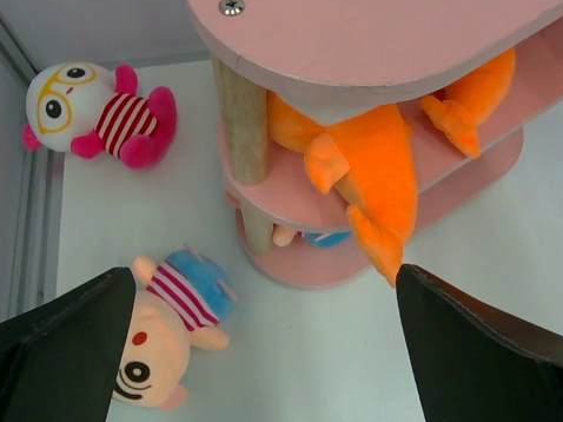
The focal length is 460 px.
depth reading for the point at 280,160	38.1 centimetres
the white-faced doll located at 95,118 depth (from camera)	55.6 centimetres
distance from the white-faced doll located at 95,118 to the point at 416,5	44.2 centimetres
